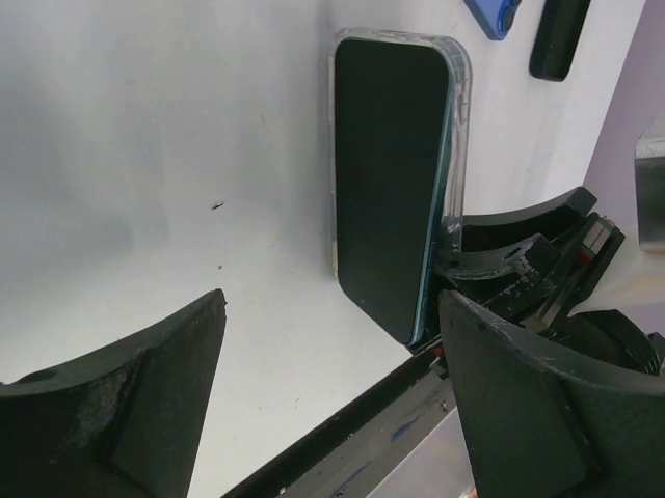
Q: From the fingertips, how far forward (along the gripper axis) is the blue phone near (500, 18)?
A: 22.0 centimetres.
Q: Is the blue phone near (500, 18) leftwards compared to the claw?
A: No.
